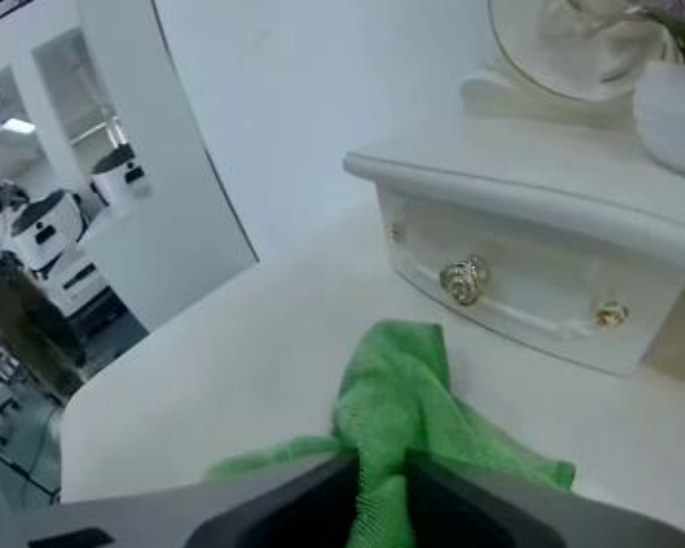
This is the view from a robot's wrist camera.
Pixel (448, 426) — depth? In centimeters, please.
10.2 centimeters
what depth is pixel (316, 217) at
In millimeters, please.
610 millimeters
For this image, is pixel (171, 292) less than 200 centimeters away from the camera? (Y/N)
Y
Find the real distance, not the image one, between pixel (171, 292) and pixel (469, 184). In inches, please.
54.0 inches
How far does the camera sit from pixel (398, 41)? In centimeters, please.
25.5 centimeters
